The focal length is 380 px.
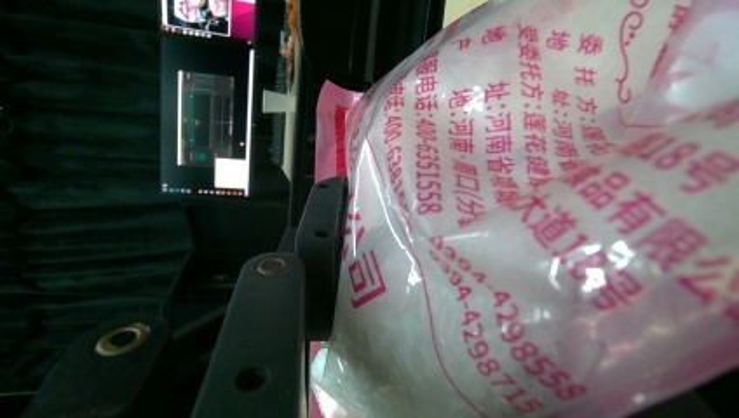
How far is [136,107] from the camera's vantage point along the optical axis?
1.595 metres

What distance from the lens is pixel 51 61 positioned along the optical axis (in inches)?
59.33

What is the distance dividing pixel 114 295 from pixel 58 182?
1.784ft

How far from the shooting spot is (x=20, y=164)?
1557mm

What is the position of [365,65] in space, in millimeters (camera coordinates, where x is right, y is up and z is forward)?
(-14, 456, 1195)

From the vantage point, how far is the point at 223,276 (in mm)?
1702

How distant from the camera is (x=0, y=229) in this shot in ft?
5.158

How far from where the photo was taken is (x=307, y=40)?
1060mm

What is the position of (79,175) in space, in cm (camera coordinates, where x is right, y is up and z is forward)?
(-124.4, 14.7, 160.8)

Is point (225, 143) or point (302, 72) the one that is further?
point (225, 143)

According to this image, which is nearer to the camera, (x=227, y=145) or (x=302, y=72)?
(x=302, y=72)

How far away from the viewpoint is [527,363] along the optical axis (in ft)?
0.209

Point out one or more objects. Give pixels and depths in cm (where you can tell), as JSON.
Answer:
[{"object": "bag", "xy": [542, 216]}, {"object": "lit monitor", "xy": [215, 131], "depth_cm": 149.4}]

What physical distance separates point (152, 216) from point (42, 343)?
29.46 inches

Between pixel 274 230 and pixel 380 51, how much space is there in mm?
909

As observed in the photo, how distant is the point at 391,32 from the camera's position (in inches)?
44.48

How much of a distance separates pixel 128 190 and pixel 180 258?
371 mm
